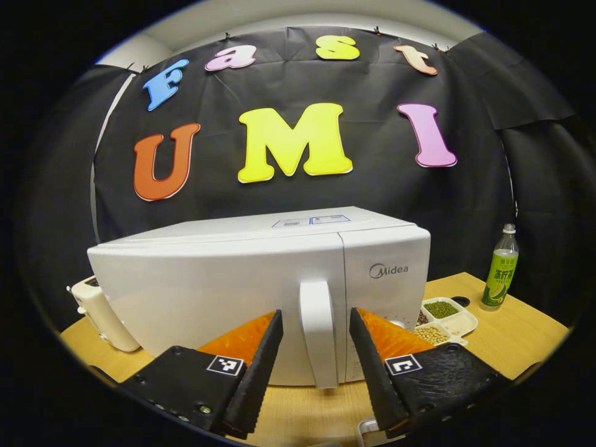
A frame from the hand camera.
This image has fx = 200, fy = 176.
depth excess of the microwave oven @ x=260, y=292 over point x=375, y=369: 7.6 centimeters
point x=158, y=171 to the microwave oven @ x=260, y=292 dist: 67.3 centimeters
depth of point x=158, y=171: 54.6 centimeters
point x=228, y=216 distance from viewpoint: 57.2 centimeters
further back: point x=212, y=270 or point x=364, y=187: point x=364, y=187
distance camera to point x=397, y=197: 54.1 centimeters
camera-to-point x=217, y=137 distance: 55.9 centimeters
